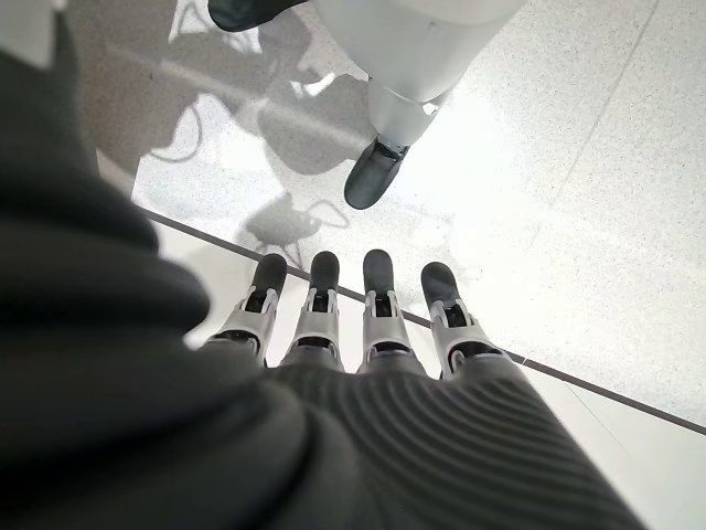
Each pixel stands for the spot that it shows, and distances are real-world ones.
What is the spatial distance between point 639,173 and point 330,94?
0.524 metres

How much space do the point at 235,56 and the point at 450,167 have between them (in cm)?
40.2

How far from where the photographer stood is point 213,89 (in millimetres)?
560

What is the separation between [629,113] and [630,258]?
9.47 inches

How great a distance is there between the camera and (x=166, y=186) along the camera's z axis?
0.604 m

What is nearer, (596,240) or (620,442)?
(620,442)

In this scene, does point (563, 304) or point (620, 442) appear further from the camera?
point (563, 304)

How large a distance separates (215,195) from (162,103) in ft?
0.579

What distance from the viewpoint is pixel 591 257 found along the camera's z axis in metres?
0.573

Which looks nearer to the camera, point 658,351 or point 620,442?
point 620,442

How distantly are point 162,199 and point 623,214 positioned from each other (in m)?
0.807

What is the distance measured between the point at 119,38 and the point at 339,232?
1.624 ft

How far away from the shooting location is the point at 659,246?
0.558 metres

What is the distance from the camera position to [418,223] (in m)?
0.585

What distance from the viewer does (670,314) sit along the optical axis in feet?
1.908

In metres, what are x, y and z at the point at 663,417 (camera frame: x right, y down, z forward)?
(0.539, 0.241, 0.509)

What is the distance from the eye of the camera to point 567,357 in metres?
0.617

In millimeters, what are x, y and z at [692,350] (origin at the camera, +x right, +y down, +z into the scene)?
(679, 156, 590)

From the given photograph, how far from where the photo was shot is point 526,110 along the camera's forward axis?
528 mm

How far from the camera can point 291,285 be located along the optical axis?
0.483 metres

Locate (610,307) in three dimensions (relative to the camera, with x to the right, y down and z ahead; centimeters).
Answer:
(51.4, 7.4, 59.0)
